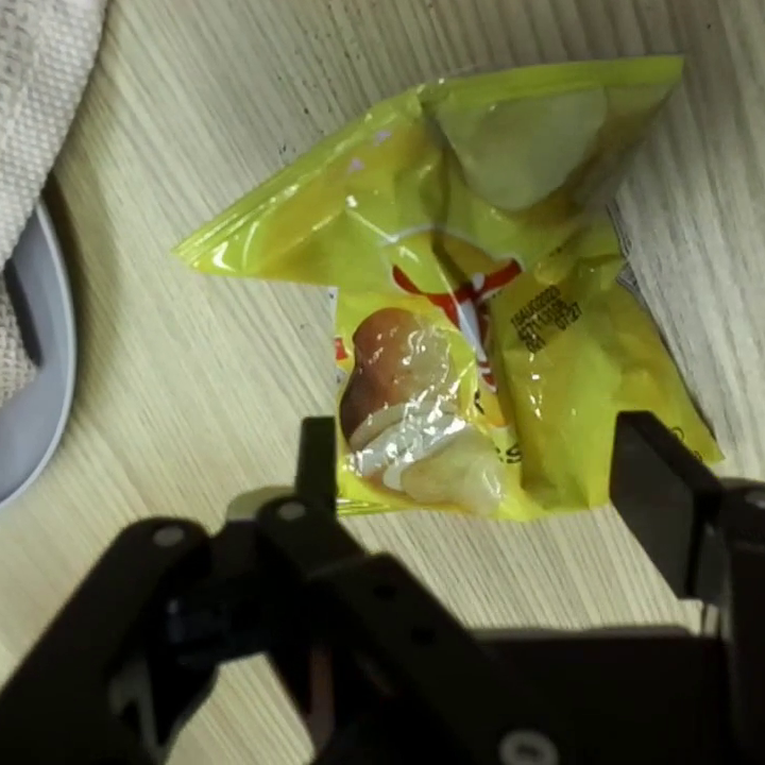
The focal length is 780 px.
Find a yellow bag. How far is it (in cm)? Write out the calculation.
Location: (435, 214)
Endpoints: (421, 87), (463, 510)
Apparent span = √((463 − 421)² + (510 − 87)²) = 425 px
Real span ≈ 11.0 cm
Distance from the camera = focal length × real span ÷ apparent span = 780 × 11.0 ÷ 425 = 20.2 cm
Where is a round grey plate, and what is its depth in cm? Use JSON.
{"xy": [10, 444], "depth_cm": 32.4}
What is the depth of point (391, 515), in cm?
28.9
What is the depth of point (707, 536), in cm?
12.8
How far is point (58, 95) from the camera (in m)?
0.24
